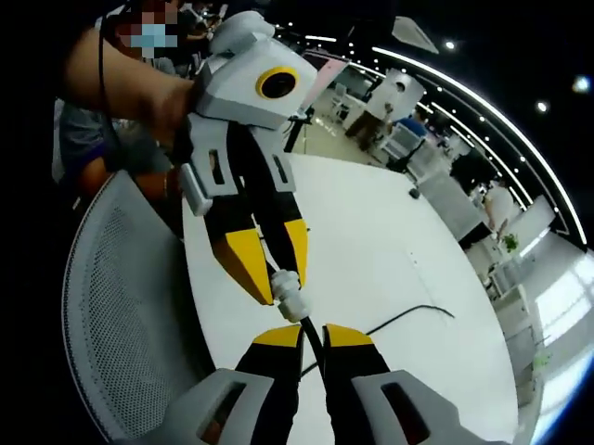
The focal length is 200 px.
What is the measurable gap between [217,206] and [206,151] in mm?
34

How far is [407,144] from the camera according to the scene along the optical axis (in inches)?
88.75

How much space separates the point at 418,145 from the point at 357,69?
396.4 centimetres

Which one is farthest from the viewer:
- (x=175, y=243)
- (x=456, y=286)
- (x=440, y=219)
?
(x=440, y=219)

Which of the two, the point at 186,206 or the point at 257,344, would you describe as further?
the point at 186,206

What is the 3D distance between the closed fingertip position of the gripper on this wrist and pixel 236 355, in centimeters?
19.4

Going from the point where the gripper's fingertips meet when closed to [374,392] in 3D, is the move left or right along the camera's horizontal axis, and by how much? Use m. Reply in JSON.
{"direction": "right", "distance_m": 0.018}

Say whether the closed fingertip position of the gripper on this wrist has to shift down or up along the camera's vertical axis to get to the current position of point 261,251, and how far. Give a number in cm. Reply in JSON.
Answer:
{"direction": "up", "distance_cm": 5.0}

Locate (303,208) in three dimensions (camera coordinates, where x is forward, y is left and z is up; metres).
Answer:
(0.497, 0.006, 0.057)

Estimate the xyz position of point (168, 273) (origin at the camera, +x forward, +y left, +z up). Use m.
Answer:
(0.265, 0.229, -0.073)

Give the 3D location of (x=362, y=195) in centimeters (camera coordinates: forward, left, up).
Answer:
(67.9, -20.4, 12.8)

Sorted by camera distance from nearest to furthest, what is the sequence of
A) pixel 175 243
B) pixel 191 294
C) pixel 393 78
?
pixel 191 294
pixel 175 243
pixel 393 78

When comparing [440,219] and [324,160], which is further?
[440,219]

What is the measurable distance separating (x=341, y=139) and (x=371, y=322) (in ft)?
11.570

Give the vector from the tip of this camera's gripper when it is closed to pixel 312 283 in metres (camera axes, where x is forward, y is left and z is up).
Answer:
(0.246, -0.009, -0.041)

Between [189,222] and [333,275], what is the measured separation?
0.314 meters

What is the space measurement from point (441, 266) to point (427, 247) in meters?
0.097

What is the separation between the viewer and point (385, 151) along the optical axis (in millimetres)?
2576

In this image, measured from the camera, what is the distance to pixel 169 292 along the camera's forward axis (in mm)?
248

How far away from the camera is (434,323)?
42.9 centimetres

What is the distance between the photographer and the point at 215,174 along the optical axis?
0.336 feet

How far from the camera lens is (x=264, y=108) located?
113 mm

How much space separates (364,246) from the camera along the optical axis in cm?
50.3

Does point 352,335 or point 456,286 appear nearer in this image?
point 352,335

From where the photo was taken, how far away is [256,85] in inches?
3.54

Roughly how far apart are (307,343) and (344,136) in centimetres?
389.2

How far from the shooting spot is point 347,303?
1.219 feet
